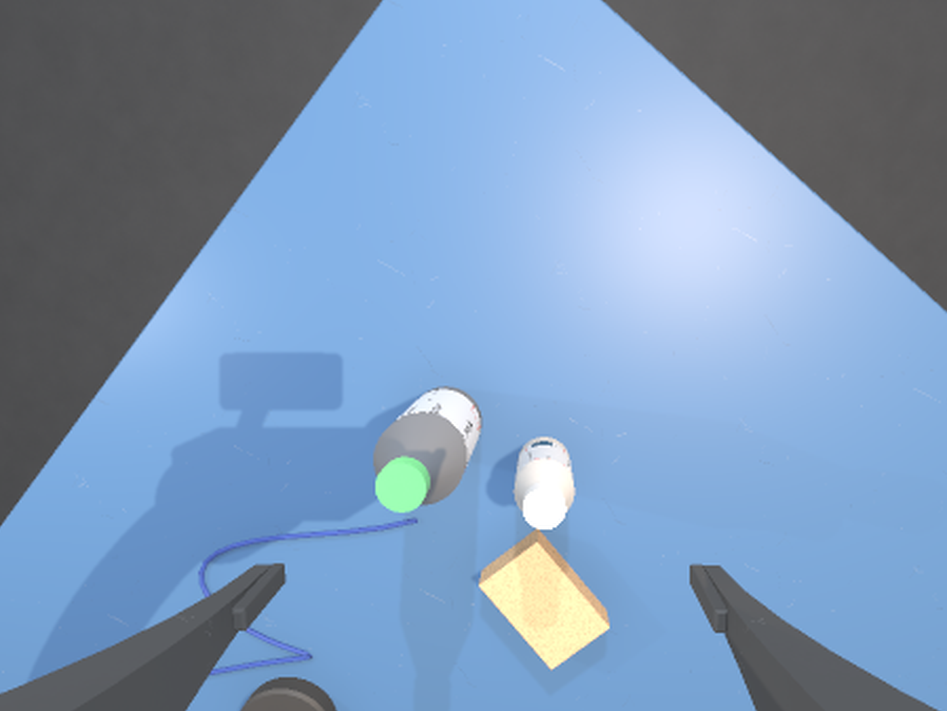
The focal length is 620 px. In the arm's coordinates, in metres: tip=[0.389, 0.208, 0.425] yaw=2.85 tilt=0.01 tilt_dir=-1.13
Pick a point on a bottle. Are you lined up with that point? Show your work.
Bottle: pixel (427, 450)
Where the gripper would land: (529, 349)
Gap right in the image: about -0.061 m
Gap up in the image: about -0.048 m
Image right, in the arm's axes = (cos(yaw), sin(yaw)) = (cos(2.85), sin(2.85)) = (-0.958, 0.287)
Image up, in the arm's axes = (-sin(yaw), cos(yaw)) = (-0.287, -0.958)
Move = gap right * image right + gap up * image up = -0.061 * (-0.958, 0.287) + (-0.048) * (-0.287, -0.958) = (0.072, 0.028) m
Goal = tip + move = (0.389, 0.208) + (0.072, 0.028) = (0.461, 0.236) m
Distance to move = sqrt(0.072^2 + 0.028^2) = 0.077 m
Lined up (within 0.02 m)? 0.077 >= 0.02, so no
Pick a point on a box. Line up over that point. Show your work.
Box: pixel (545, 600)
Where the gripper would land: (529, 349)
Gap right in the image: about 0.012 m
Gap up in the image: about -0.211 m
Image right, in the arm's axes = (cos(yaw), sin(yaw)) = (cos(2.85), sin(2.85)) = (-0.958, 0.287)
Image up, in the arm's axes = (-sin(yaw), cos(yaw)) = (-0.287, -0.958)
Move = gap right * image right + gap up * image up = 0.012 * (-0.958, 0.287) + (-0.211) * (-0.287, -0.958) = (0.049, 0.206) m
Goal = tip + move = (0.389, 0.208) + (0.049, 0.206) = (0.438, 0.414) m
Distance to move = sqrt(0.049^2 + 0.206^2) = 0.212 m
Lined up before the move (within 0.02 m)? 0.212 >= 0.02, so no
